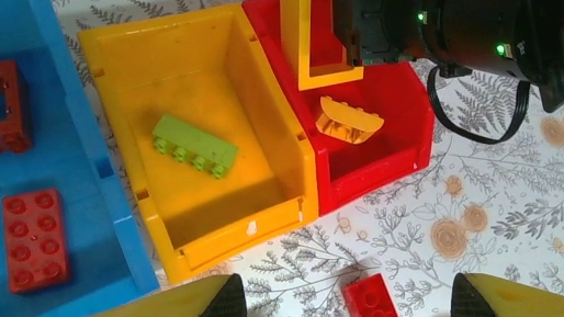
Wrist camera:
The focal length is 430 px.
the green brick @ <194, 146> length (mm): 65
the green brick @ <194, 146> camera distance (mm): 330
